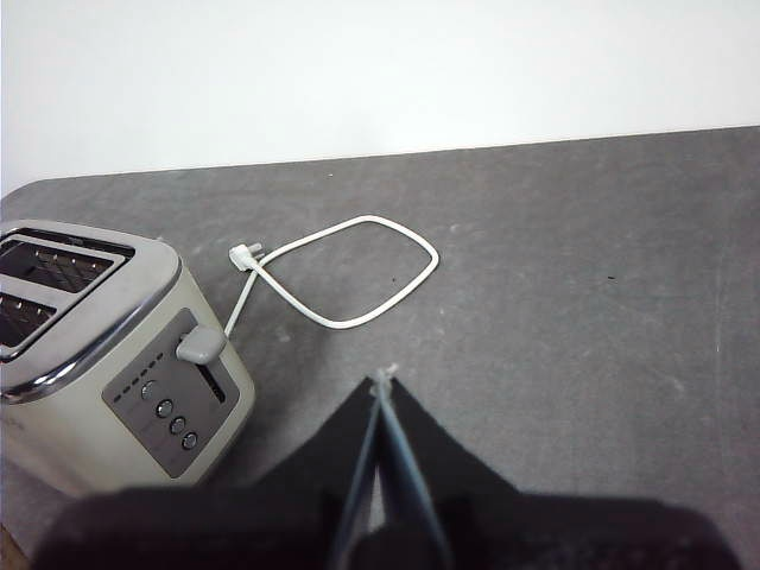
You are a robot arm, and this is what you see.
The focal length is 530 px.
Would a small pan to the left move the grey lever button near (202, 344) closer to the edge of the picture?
No.
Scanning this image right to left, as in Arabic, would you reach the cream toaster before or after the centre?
After.
